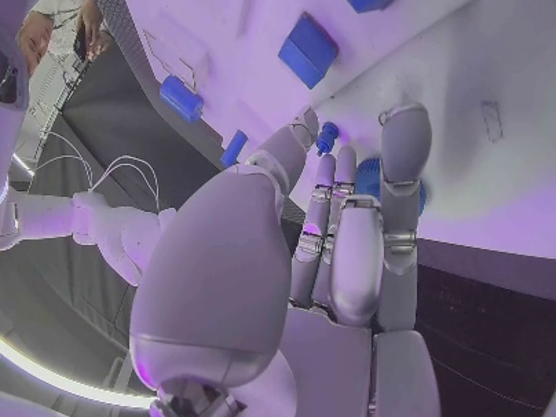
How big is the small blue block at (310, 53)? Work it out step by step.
Real span ≈ 2.1 cm
Opposite edges: (290, 33), (327, 70)
Apparent span = √((327 - 290)² + (70 - 33)²) = 52 px
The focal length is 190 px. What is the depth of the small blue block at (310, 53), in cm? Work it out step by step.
Distance from the camera = focal length × real span / apparent span = 190 × 2.1 / 52 = 7.7 cm
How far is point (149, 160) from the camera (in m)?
1.025
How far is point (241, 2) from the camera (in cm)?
8.0
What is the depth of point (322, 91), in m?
0.103
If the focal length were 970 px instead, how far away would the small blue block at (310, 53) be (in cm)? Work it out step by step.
Distance from the camera = focal length × real span / apparent span = 970 × 2.1 / 52 = 39.2 cm
